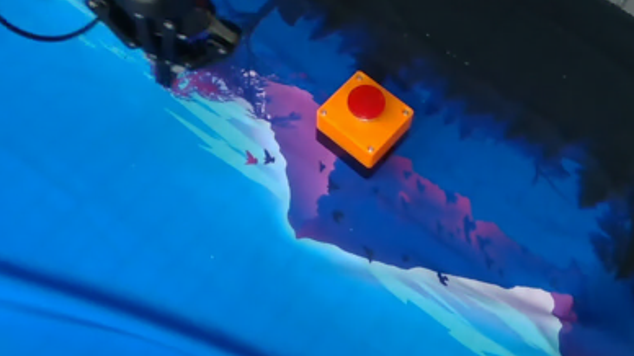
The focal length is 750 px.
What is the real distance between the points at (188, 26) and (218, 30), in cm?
2.2
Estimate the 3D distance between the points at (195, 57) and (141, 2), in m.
0.087
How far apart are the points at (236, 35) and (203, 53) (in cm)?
3.0
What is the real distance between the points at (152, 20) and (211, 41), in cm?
4.8
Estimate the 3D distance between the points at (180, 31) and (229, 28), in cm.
3.8
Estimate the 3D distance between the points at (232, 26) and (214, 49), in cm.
2.3
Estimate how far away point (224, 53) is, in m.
0.584
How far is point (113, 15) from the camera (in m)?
0.602
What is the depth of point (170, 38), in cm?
58.7
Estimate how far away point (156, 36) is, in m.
0.607
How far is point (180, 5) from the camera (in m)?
0.536
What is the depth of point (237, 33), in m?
0.590
